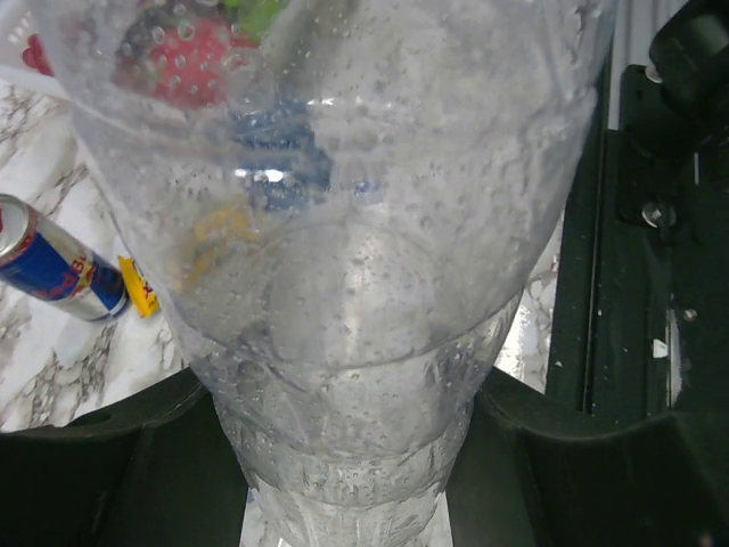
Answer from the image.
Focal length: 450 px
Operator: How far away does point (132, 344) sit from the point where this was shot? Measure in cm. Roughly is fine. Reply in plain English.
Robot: The picture puts point (132, 344) at a depth of 39 cm.
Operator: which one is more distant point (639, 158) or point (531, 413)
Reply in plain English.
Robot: Comparing point (639, 158) with point (531, 413), the object at greater depth is point (639, 158).
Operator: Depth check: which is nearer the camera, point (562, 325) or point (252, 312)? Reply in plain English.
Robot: Between point (562, 325) and point (252, 312), the one more in the foreground is point (252, 312).
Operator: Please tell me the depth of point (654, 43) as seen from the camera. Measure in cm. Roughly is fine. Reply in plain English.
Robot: The distance from the camera to point (654, 43) is 37 cm.
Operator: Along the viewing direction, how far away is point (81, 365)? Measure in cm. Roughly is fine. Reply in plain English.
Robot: Seen from the camera, point (81, 365) lies at a depth of 38 cm.
